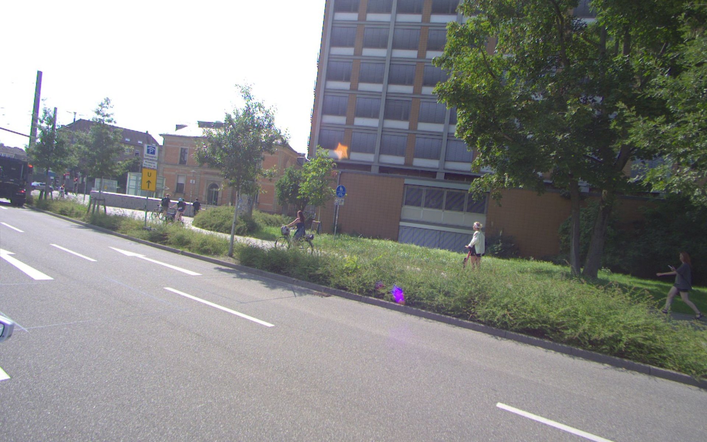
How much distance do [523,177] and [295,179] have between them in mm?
24955

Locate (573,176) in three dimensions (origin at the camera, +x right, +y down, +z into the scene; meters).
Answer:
(8.78, -2.11, 14.63)

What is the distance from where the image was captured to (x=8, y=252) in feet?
26.9

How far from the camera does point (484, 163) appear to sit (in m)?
14.2

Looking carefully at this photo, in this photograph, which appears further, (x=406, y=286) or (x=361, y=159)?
(x=361, y=159)

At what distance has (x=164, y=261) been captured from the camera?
9.89m

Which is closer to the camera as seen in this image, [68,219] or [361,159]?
[68,219]

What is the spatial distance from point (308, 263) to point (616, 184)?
37.8ft

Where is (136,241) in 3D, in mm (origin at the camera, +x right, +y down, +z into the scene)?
(-8238, 388, 13696)

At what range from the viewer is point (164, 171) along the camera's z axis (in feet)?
185

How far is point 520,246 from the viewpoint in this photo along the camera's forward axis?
2399cm

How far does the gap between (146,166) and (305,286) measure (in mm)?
10659

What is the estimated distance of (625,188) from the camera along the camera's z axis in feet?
39.1

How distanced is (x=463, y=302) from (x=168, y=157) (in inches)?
2349

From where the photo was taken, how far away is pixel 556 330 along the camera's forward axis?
6233mm

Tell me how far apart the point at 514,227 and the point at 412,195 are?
23.2 ft

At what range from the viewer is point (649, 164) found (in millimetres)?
6747

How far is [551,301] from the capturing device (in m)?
6.65

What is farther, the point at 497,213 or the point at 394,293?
the point at 497,213

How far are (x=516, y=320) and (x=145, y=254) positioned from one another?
10.0m

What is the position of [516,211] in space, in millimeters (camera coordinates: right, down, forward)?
(10698, -1229, 24077)

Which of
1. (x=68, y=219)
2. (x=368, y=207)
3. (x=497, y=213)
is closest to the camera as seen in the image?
(x=68, y=219)

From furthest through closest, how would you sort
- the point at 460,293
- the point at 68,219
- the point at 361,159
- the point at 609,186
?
1. the point at 361,159
2. the point at 68,219
3. the point at 609,186
4. the point at 460,293
